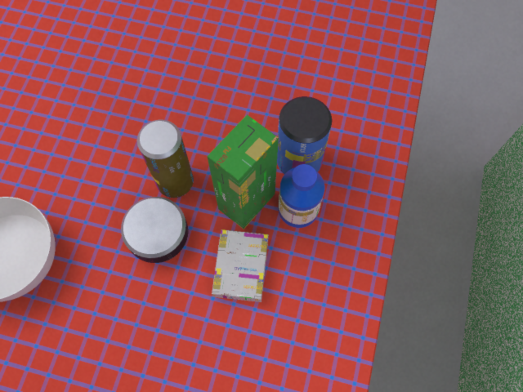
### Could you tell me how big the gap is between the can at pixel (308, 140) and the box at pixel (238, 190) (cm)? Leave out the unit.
3.1

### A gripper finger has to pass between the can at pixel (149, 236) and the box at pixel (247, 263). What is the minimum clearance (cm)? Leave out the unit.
4.5

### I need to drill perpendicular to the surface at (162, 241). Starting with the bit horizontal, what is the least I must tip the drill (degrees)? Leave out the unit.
90

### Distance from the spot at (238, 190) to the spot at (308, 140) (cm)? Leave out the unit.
11.3

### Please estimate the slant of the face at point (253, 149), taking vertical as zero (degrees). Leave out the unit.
90

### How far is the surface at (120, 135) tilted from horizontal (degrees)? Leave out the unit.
0

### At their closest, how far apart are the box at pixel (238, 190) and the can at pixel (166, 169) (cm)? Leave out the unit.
4.9

